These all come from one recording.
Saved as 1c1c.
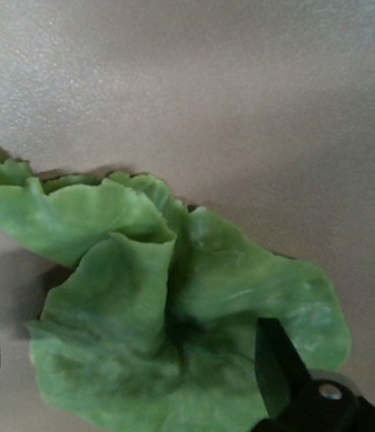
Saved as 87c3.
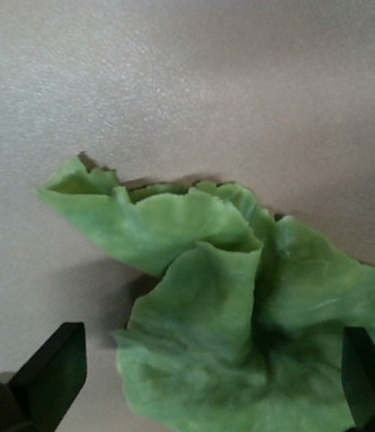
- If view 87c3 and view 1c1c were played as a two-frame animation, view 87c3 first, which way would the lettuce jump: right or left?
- left
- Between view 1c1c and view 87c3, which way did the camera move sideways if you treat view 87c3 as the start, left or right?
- right
